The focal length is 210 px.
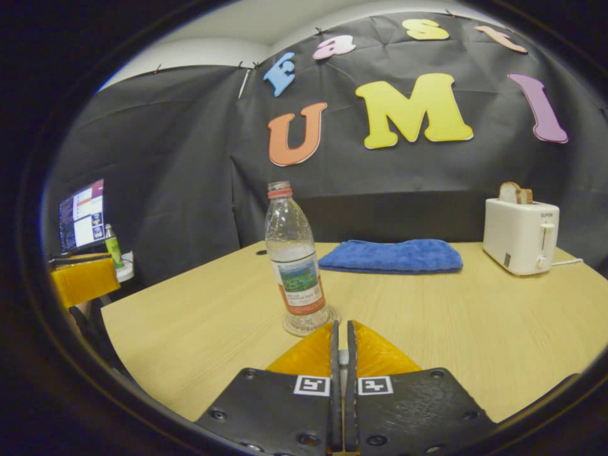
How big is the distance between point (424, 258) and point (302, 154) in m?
0.683

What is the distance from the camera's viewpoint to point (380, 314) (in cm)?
27.9

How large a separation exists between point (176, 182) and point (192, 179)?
12.1 cm

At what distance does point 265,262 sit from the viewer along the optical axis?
68.3 centimetres

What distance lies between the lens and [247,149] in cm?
104.4

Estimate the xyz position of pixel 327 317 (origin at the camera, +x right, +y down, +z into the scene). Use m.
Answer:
(0.032, 0.150, 0.283)

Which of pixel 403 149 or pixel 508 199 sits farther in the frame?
pixel 403 149

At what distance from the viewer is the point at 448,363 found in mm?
138

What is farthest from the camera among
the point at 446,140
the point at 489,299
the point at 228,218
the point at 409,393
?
the point at 228,218

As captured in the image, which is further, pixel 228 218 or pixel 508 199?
pixel 228 218

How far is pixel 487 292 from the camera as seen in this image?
0.244m

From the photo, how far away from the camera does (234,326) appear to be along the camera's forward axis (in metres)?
0.304

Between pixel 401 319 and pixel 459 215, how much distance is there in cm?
48.1

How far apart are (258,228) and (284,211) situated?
0.917m

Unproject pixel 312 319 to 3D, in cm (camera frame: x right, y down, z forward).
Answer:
(0.8, 14.4, 26.7)

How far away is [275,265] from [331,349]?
0.175 metres

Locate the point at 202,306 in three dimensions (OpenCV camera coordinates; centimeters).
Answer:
(-23.6, 18.7, 39.8)

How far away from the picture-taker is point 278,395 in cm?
5.4

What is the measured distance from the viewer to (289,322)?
0.292 m

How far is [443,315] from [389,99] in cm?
75.6

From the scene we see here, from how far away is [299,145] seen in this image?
864mm

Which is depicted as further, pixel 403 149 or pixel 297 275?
pixel 403 149

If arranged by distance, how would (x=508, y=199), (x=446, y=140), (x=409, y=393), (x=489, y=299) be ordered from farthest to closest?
(x=446, y=140) > (x=508, y=199) > (x=489, y=299) > (x=409, y=393)
